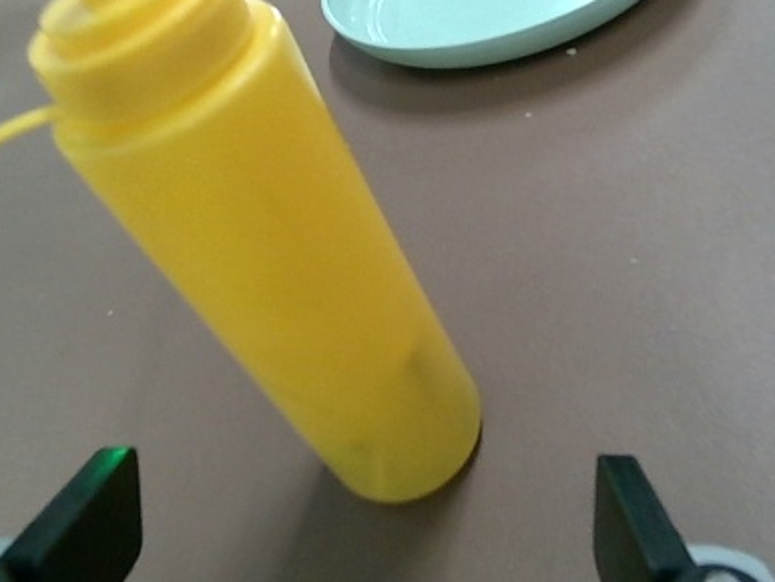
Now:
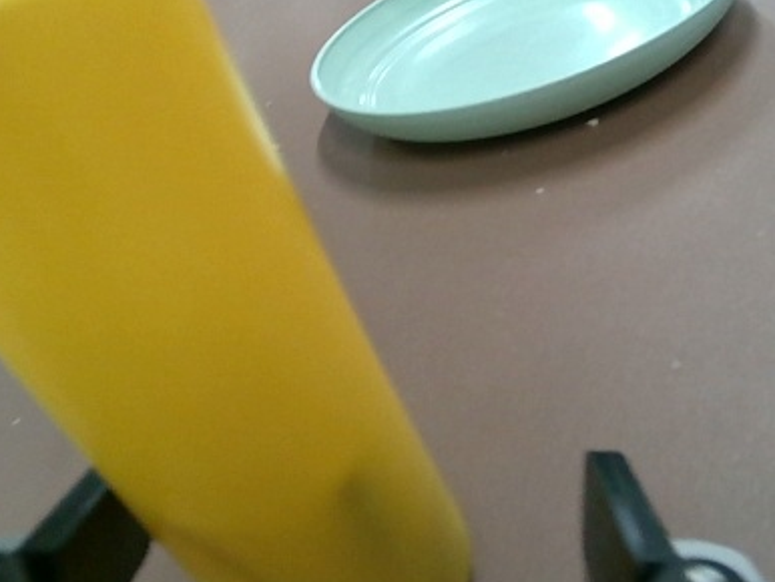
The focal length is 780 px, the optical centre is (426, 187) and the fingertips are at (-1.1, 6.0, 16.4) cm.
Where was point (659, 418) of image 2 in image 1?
[620, 300]
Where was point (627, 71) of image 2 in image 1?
[602, 10]
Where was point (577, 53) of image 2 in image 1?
out of view
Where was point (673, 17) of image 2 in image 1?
out of view
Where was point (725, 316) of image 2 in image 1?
[672, 223]
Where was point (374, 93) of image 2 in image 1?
[378, 20]
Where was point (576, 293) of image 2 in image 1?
[559, 204]
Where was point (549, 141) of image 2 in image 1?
[534, 67]
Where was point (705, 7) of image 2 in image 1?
out of view
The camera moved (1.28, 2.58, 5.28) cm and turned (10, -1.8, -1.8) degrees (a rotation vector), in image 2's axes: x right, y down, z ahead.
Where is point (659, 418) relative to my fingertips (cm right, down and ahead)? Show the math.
In image 1: (620, 300)
Lens distortion: small
Without the rotation = (620, 300) rotated by (-10, 1.8, 1.8) degrees = (649, 453)
Disparity in y = 453 - 418 = 35 px
Pixels from centre = 453 - 187 = 266 px
Depth = (focal length · move down - pixels from centre · move ahead) / disparity = (780 · 2.58 - 266 · 5.28) / 35 = (2012.4 - 1404.48) / 35 = 607.92 / 35 = 17.4 cm
Right of the camera = (x - centre x) · depth / focal length = (659 - 426) · 17.4 / 780 = 5.2 cm
Down from the camera = (y - centre y) · depth / focal length = (418 - 187) · 17.4 / 780 = 5.2 cm
From the fingertips = (right, down, depth) - fingertips = (5.2, 5.2, 17.4) - (-1.1, 6.0, 16.4) = (6.3, -0.8, 1.0) cm
Between the fingers? no
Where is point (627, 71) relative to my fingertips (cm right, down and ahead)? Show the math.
In image 1: (602, 10)
Lens distortion: small
Without the rotation = (602, 10) rotated by (-10, 1.8, 1.8) degrees = (627, 154)
Disparity in y = 154 - 71 = 83 px
Pixels from centre = 154 - 187 = -33 px
Depth = (focal length · move down - pixels from centre · move ahead) / disparity = (780 · 2.58 - (-33) · 5.28) / 83 = (2012.4 - (-174.24)) / 83 = 2186.64 / 83 = 26.3 cm
Right of the camera = (x - centre x) · depth / focal length = (627 - 426) · 26.3 / 780 = 6.8 cm
Down from the camera = (y - centre y) · depth / focal length = (71 - 187) · 26.3 / 780 = -3.9 cm
From the fingertips = (right, down, depth) - fingertips = (6.8, -3.9, 26.3) - (-1.1, 6.0, 16.4) = (7.9, -9.9, 9.9) cm
Between the fingers? no
